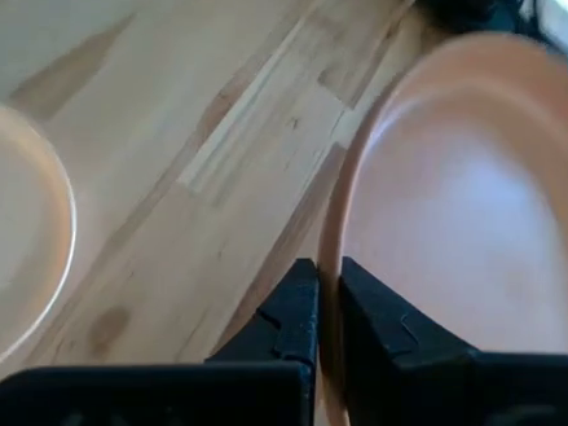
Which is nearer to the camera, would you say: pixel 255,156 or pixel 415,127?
It looks like pixel 415,127 is nearer.
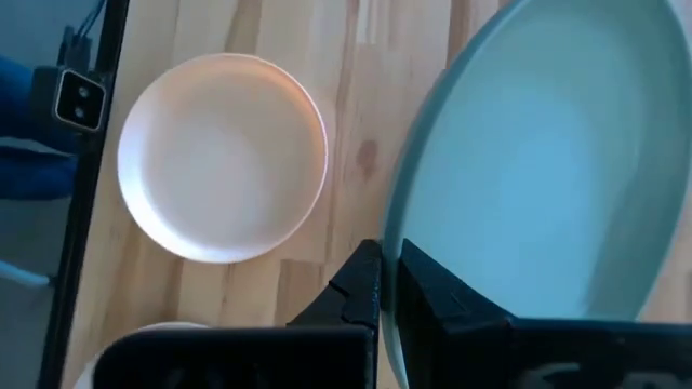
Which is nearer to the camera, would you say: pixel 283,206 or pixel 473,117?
It looks like pixel 473,117 is nearer.
